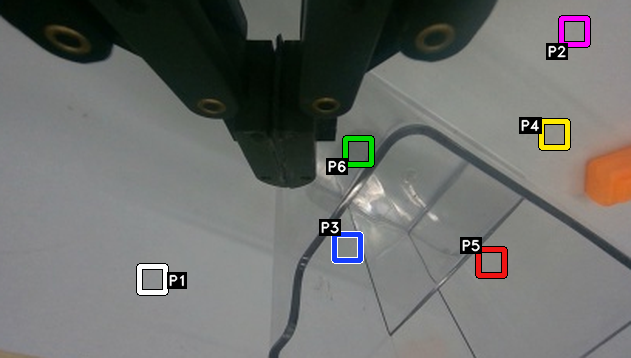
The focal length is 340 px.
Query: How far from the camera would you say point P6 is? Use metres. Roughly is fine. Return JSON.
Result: {"value_m": 0.16}
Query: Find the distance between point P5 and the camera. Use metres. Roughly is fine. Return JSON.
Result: {"value_m": 0.21}
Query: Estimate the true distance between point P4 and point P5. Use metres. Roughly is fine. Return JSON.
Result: {"value_m": 0.09}
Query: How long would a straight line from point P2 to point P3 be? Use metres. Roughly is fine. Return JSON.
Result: {"value_m": 0.15}
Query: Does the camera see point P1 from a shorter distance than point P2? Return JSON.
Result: {"value": false}
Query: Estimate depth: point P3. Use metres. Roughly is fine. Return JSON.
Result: {"value_m": 0.19}
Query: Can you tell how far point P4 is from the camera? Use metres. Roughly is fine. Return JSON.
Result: {"value_m": 0.17}
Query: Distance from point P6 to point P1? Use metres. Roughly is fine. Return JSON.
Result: {"value_m": 0.13}
